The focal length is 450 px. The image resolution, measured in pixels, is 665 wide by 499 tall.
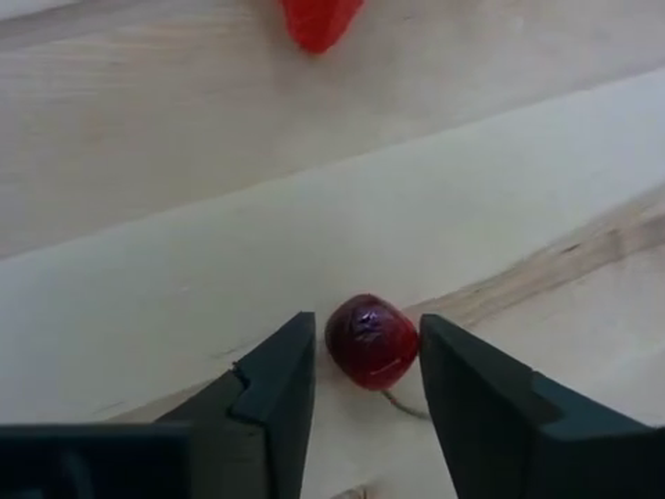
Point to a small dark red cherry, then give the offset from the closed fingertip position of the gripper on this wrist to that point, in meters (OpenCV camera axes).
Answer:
[369, 340], offset (-0.001, 0.001, -0.006)

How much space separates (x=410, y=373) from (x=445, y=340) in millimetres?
44

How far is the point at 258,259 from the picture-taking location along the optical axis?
116 mm

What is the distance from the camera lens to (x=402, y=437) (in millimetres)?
129

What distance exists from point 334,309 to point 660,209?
113 millimetres

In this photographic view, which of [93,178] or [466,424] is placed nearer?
[466,424]

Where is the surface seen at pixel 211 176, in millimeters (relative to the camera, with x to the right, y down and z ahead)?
(-30, -18, 112)

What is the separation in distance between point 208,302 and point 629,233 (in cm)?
13.2

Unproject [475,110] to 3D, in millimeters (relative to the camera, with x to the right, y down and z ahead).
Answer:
(41, -40, 129)

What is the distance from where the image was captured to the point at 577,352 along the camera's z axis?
0.14m

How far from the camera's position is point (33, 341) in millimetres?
105

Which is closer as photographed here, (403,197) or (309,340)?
(309,340)

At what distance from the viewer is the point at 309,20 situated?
0.340 feet

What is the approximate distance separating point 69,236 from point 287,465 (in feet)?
0.25

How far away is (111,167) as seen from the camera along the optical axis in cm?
10.7

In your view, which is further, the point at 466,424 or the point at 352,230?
the point at 352,230

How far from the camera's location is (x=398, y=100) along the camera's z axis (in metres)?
0.12

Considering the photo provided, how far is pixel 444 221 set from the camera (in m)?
0.13
